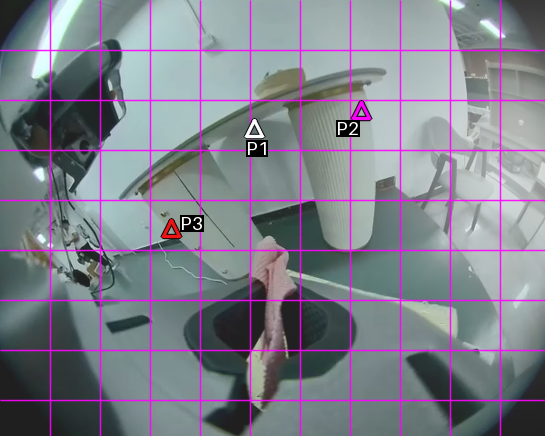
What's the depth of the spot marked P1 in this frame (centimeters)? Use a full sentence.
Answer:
From the viewpoint of this photo, the spot marked P1 is 74.0 centimetres away.
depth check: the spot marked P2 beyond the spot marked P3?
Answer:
nope
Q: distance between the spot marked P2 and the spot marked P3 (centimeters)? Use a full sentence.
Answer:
A string stretched from the spot marked P2 to the spot marked P3 would measure 82.7 centimetres.
